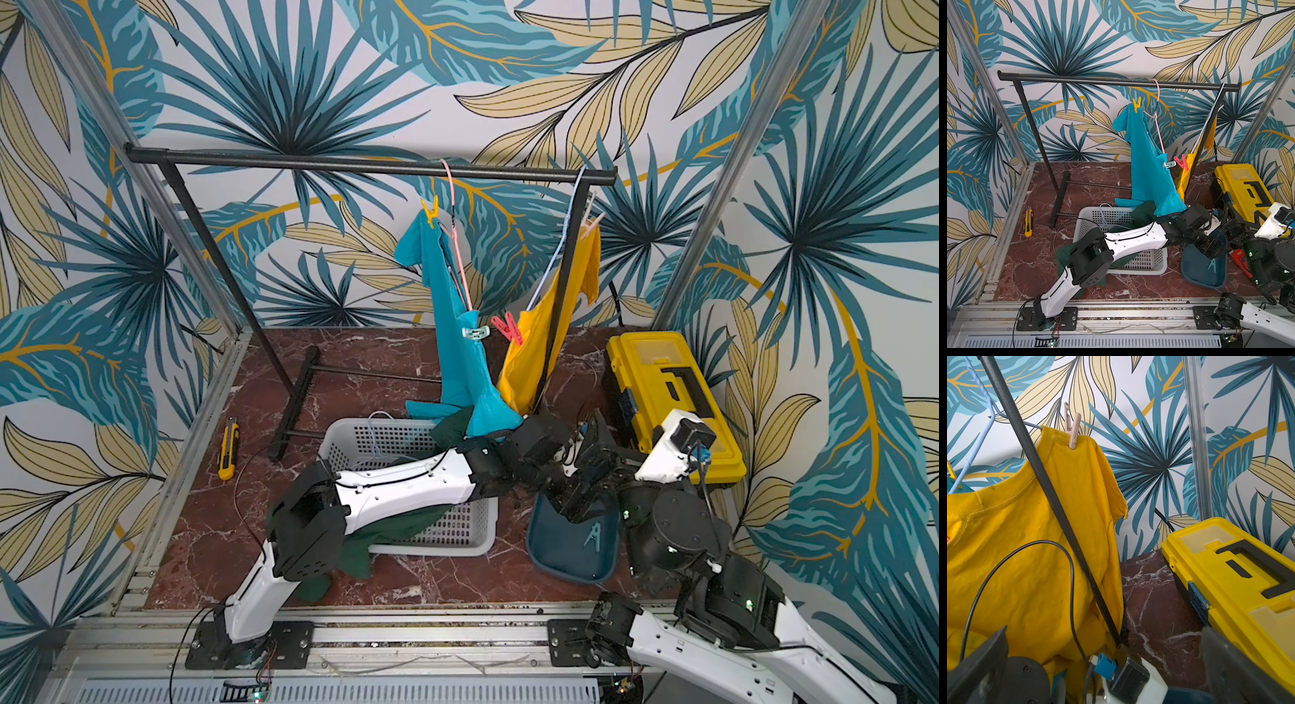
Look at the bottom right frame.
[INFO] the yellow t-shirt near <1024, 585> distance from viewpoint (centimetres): 25.8
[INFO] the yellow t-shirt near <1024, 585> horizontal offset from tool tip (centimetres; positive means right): -10.6
